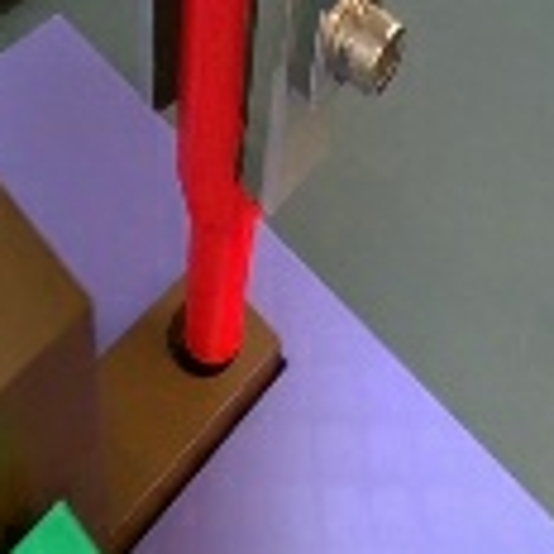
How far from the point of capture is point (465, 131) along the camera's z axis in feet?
1.12

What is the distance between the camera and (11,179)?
0.22 metres

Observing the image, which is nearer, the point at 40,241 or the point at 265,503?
the point at 40,241

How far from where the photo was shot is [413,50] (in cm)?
36.3

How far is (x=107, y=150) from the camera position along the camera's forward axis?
0.23 metres

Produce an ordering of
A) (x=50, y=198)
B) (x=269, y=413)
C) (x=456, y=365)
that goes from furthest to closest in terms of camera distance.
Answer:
(x=456, y=365), (x=50, y=198), (x=269, y=413)

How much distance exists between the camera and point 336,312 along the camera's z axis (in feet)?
0.72

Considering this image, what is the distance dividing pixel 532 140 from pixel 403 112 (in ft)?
0.19

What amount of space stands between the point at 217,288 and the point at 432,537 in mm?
71

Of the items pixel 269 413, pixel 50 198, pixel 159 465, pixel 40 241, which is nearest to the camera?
pixel 40 241

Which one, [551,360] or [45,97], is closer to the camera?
[45,97]

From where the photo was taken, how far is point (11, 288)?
0.11 m

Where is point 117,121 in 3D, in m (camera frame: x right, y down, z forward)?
(-0.053, -0.038, 0.241)

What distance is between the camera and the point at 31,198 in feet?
0.73

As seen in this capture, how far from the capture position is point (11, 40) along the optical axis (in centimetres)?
32.9

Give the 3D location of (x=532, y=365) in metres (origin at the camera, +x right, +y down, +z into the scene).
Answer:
(0.092, 0.024, 0.287)

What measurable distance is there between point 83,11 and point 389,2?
15.0 centimetres

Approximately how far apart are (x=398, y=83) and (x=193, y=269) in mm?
200

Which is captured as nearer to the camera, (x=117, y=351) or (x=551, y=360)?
(x=117, y=351)

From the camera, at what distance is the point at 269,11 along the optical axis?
0.395ft

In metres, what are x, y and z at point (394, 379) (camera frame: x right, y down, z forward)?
(0.031, 0.021, 0.211)

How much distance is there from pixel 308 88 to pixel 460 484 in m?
0.10
